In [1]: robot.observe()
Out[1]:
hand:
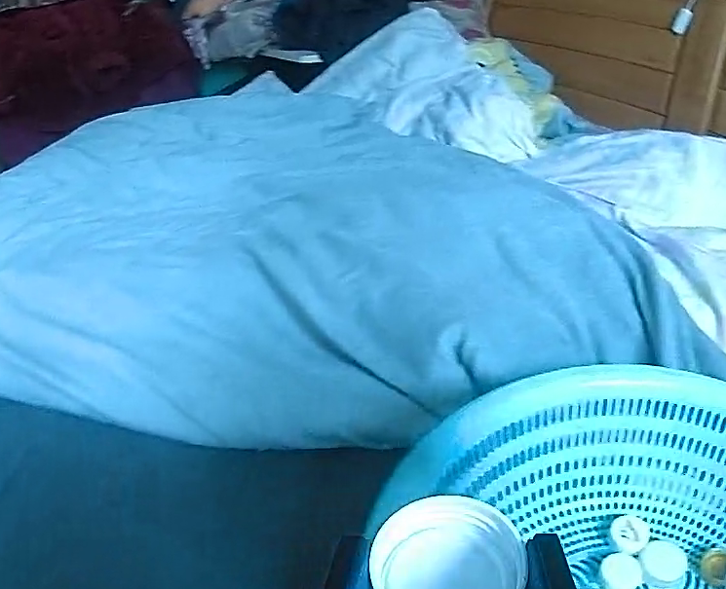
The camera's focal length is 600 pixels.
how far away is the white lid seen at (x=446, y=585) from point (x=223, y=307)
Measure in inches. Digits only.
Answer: 21.8
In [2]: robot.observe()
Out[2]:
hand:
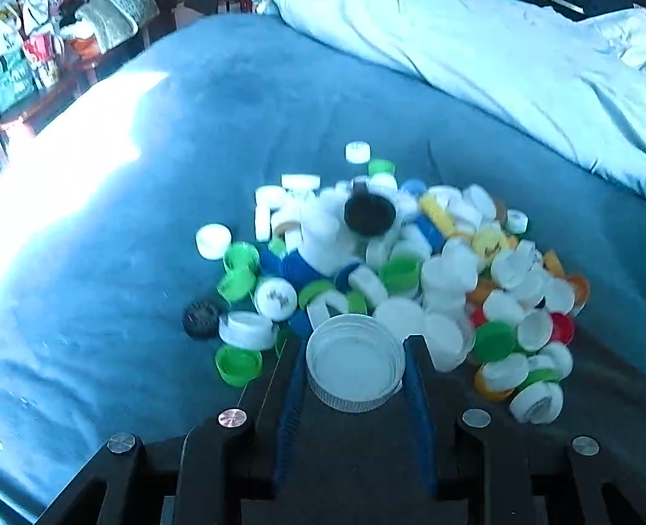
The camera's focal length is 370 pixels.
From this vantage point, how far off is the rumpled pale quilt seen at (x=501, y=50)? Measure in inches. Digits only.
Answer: 26.7
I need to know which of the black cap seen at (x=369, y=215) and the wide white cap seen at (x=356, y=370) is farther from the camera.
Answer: black cap
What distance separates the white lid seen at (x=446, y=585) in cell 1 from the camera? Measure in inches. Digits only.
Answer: 4.0
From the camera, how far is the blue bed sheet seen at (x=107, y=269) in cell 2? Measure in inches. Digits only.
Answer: 11.7
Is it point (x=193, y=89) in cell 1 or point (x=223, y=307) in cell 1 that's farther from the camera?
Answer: point (x=193, y=89) in cell 1
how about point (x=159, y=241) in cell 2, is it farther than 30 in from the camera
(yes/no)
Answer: no
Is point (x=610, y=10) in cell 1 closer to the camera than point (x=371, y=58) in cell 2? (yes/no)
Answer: no
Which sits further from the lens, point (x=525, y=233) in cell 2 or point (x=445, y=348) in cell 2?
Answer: point (x=525, y=233) in cell 2
